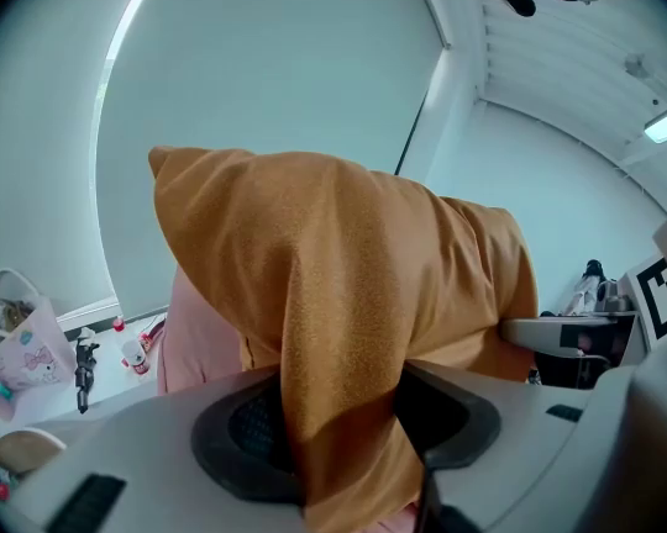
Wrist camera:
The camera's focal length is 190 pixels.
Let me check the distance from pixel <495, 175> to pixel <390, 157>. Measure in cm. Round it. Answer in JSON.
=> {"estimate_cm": 151}
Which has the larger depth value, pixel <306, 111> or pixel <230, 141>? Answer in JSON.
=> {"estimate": "pixel <306, 111>"}
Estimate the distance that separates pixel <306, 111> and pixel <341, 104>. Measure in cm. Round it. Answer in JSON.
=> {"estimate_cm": 21}
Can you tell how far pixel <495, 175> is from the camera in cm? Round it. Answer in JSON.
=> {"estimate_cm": 161}
